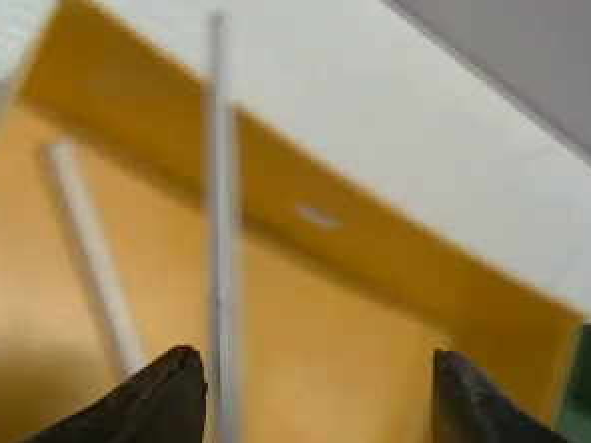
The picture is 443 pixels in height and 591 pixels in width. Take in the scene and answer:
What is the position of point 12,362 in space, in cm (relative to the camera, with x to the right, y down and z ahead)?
(-7.8, 3.9, 21.8)

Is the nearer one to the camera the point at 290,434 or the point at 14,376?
the point at 14,376

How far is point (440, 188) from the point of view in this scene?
31.0 cm

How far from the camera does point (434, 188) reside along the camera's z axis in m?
0.31

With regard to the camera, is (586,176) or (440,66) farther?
(586,176)

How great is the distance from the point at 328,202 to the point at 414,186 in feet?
0.29

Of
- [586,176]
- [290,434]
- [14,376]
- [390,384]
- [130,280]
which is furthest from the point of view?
[586,176]

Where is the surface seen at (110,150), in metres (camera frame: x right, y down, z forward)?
(-0.055, -0.021, 0.240)

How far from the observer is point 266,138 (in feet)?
0.65

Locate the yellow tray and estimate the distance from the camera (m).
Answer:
(338,242), 0.250 m

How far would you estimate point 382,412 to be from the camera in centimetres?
27.9

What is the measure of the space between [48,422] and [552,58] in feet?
0.74

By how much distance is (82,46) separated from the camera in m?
0.19

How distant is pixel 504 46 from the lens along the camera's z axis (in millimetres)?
312

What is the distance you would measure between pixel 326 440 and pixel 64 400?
0.09 meters

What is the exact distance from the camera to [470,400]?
11.1 cm

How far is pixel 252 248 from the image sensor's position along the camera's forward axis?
26.2 centimetres

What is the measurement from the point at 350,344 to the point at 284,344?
2.7 cm
